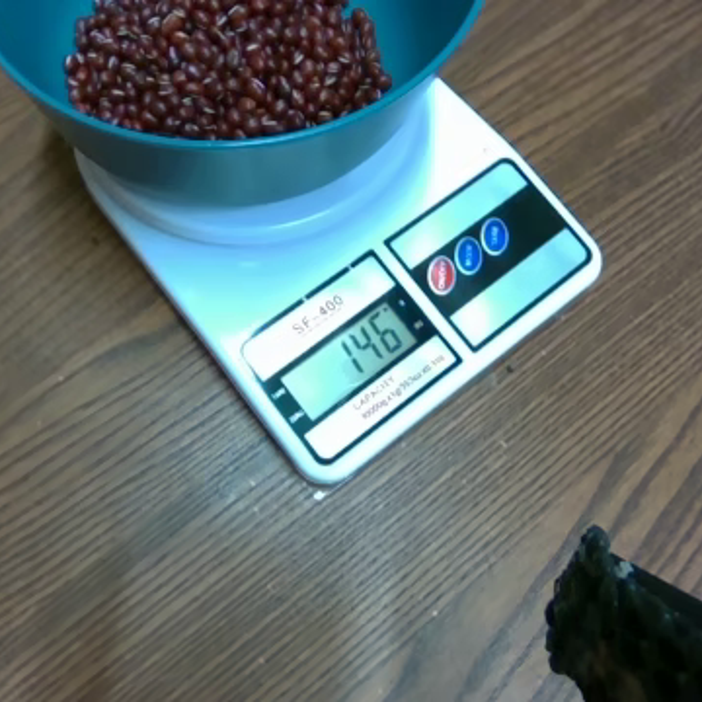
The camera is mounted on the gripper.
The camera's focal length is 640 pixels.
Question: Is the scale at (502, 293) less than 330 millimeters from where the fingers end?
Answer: yes

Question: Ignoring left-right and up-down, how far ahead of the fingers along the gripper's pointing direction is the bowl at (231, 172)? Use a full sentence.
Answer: The forward offset of the bowl at (231, 172) from the gripper's fingertips along the gripper's axis is 120 millimeters.

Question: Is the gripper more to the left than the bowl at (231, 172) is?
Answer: no

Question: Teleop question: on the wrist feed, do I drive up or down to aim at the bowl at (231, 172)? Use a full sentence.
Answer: To be aimed dead at the bowl at (231, 172), I should move in my camera view up.

